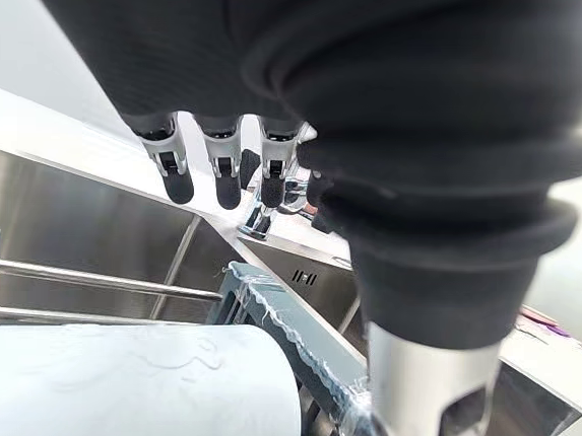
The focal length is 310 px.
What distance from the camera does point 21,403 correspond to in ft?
0.33

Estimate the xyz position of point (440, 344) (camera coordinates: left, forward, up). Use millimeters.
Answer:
(-34, 71, -29)

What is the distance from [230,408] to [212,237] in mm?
282

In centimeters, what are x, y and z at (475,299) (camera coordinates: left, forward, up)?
(-3.5, 5.9, -1.5)

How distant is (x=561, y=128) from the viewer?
1.84 inches

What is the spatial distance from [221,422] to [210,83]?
0.438 ft

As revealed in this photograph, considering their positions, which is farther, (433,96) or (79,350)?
(79,350)

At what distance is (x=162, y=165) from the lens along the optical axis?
161 millimetres

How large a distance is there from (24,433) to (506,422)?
495mm

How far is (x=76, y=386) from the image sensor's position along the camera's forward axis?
11.1 cm

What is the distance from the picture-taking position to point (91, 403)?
110mm

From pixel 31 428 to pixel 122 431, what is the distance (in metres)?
0.03

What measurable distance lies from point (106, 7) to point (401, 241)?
65 millimetres

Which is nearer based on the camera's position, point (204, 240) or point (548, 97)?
point (548, 97)

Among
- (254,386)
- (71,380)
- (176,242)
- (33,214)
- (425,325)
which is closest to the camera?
(425,325)

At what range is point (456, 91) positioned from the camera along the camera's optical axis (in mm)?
45

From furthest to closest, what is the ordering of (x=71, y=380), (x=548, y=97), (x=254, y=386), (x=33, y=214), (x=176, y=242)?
(x=176, y=242) > (x=33, y=214) > (x=254, y=386) > (x=71, y=380) > (x=548, y=97)

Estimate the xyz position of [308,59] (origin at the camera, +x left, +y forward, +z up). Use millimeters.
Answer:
(-3, 49, 25)

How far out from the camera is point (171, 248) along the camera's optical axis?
39.2 centimetres

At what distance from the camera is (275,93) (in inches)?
2.46

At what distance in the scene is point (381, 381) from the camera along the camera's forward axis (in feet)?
0.30

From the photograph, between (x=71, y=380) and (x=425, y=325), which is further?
(x=71, y=380)

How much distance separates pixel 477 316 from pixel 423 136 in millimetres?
38
